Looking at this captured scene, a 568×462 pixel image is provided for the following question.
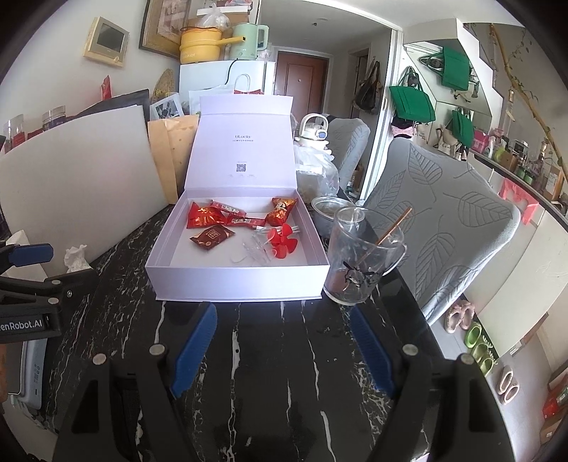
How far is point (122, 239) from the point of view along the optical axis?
0.336 metres

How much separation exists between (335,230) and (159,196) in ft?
1.268

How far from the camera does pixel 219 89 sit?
65.1cm

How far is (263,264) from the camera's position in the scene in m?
0.324

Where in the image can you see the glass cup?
(359, 256)

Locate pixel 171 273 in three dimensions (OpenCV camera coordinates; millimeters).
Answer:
(-127, 31, 226)

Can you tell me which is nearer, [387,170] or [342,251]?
[342,251]

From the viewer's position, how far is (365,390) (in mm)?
185

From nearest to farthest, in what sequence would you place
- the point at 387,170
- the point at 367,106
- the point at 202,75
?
1. the point at 387,170
2. the point at 202,75
3. the point at 367,106

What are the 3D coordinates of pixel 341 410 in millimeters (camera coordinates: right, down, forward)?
(59, 165, 168)

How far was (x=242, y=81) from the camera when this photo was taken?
2.892 feet

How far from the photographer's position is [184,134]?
41.2 centimetres

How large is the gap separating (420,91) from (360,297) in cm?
216.8

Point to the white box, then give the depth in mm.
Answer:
[234,284], 250 mm

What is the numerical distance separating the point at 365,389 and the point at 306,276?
152 mm

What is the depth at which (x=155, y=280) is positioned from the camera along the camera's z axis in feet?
0.755

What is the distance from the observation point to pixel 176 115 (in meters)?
0.629

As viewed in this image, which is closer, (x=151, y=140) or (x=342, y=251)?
(x=342, y=251)

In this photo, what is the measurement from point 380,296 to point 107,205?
0.484 m
